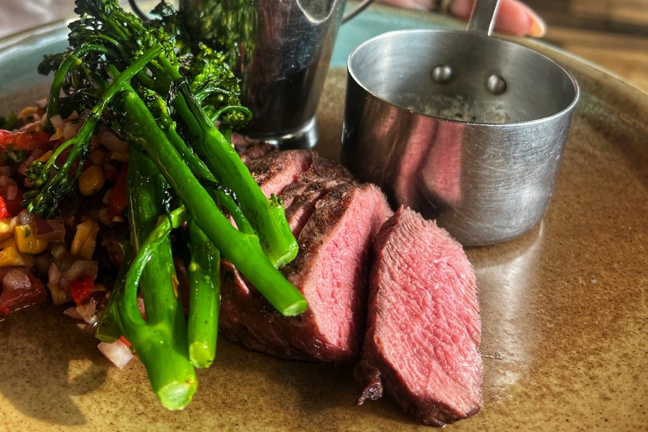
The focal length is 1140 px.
1. Estimate, in the real 3D scene, the distance from the steak slice @ (x=423, y=323) to the metal chip bucket @ (x=267, y=25). Give it in centimeters.
roughly 11.8 centimeters
2. Estimate, in the real 3D scene, the distance from the point at (x=9, y=2) to the broccoli stem @ (x=153, y=288). Give it in centimeters.
roughly 29.7 centimeters
3. Estimate, in the real 3D scene, the distance from the point at (x=164, y=75) to the point at (x=75, y=280). Give it in centimeters.
roughly 7.0 centimeters
4. Can you tell how far the broccoli stem @ (x=153, y=288) is from the camera? Give it in centimeters.
The depth is 32.3 centimeters.
5. Which is nearer to us in this shot, the metal chip bucket @ (x=267, y=25) or the steak slice @ (x=423, y=323)?
The closer one is the steak slice.
6. Check whether the point at (x=164, y=75) lies at a greater depth than the point at (x=9, y=2). (Y/N)
N.
